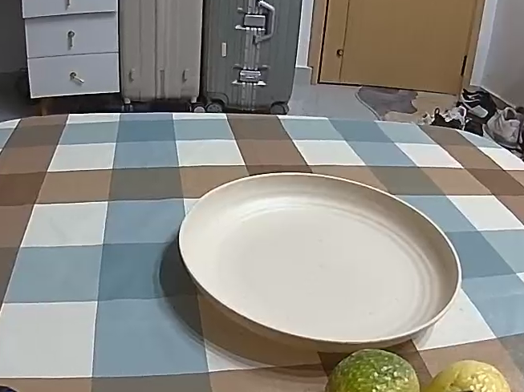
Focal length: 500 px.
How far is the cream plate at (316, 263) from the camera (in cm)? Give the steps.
Physical span: about 19.6 cm
Edge pixels: (178, 237), (458, 288)
Span in pixels = sqrt((458 - 178)^2 + (288 - 237)^2) = 285 px
Depth = focal length * physical span / span in pixels = 500 * 19.6 / 285 = 34.4 cm
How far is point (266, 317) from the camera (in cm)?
30.2
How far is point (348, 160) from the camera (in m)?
0.515
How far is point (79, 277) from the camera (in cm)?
33.2
